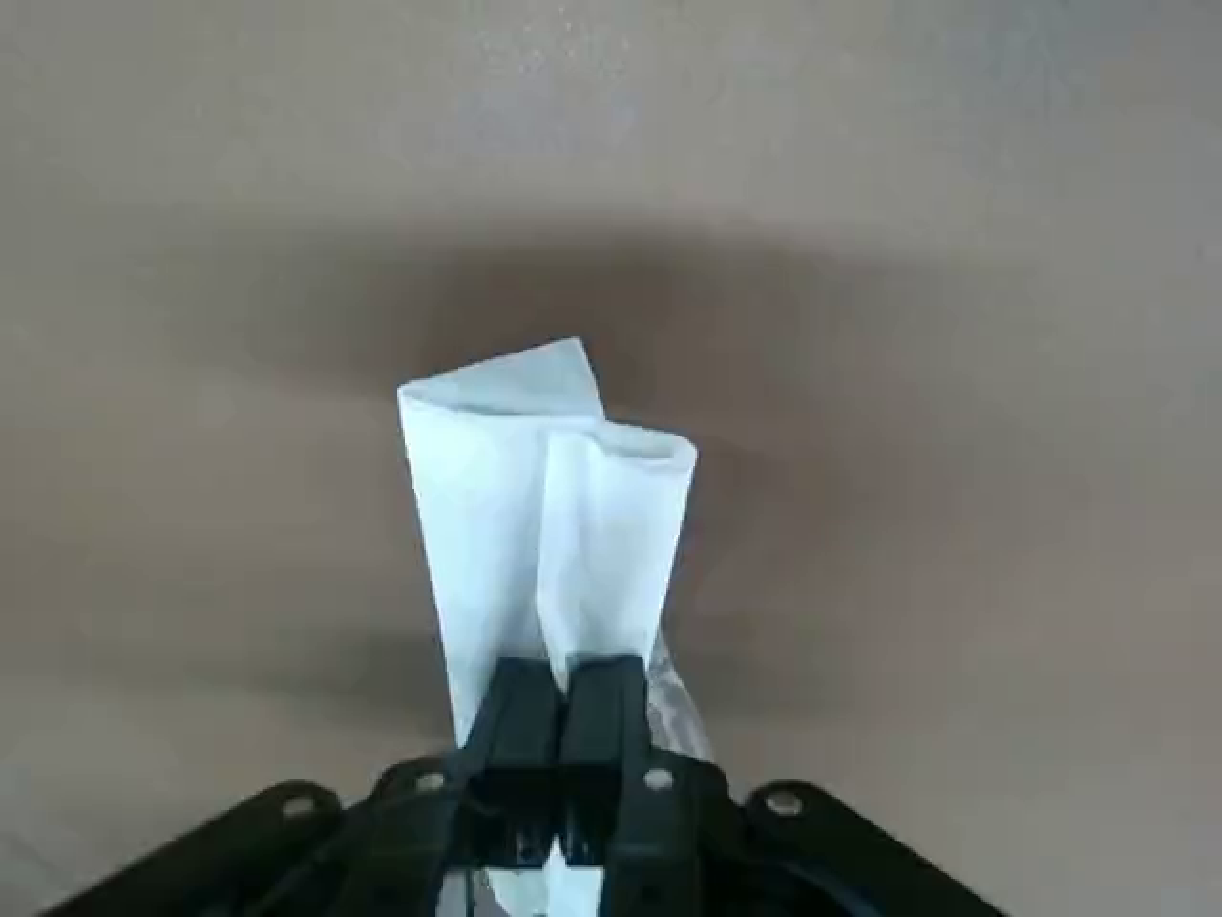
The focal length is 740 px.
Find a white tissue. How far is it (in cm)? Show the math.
Location: (548, 505)
Edge pixels: (433, 582), (676, 540)
Span in pixels = sqrt((676 - 433)^2 + (582 - 540)^2) = 247 px
True span: about 5.1 cm
Depth = focal length * true span / span in pixels = 740 * 5.1 / 247 = 15.3 cm
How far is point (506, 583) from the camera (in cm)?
15.2
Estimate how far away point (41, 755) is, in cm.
18.7
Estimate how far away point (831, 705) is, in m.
0.178
